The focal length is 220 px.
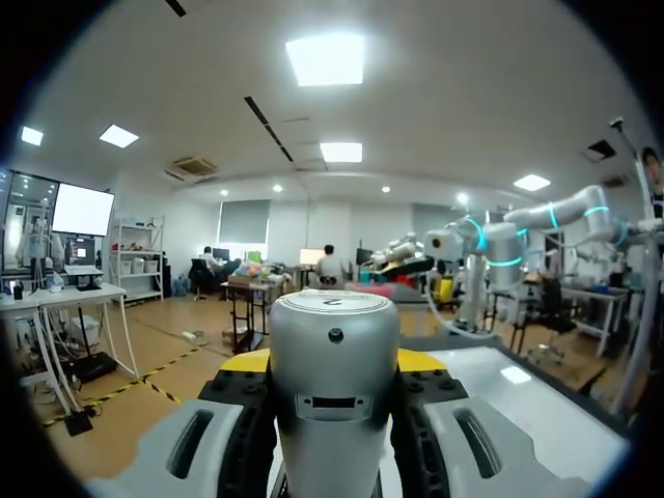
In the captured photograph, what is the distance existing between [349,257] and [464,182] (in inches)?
116.20

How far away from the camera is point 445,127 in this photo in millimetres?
2095

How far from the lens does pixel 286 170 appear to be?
3839mm

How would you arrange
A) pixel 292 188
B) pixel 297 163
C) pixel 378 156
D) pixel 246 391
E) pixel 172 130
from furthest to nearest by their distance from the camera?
pixel 292 188
pixel 297 163
pixel 378 156
pixel 172 130
pixel 246 391

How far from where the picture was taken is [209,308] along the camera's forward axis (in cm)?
342.9

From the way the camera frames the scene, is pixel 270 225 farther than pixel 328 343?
Yes

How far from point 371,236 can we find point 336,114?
3.030 meters

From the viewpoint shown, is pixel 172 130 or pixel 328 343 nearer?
pixel 328 343

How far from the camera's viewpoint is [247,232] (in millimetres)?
4859

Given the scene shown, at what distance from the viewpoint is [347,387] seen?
6.8 centimetres

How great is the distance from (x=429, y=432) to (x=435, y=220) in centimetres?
533.0

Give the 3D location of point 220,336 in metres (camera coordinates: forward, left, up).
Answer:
(2.336, 1.453, -0.994)

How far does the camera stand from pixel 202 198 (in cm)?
466.8

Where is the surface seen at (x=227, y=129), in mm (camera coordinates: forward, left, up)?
(2235, 1415, 1653)

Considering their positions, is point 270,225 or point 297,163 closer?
point 297,163

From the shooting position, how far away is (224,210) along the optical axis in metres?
4.895

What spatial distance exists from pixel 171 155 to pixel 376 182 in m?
3.780

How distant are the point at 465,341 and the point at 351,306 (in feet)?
2.463

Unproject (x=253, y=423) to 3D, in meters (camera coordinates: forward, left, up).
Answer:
(0.050, 0.026, -0.052)

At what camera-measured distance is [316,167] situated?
3734 mm

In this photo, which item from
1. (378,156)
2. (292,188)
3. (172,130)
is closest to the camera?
(172,130)

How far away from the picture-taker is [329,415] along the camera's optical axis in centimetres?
6.8

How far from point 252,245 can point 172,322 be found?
8.978 feet
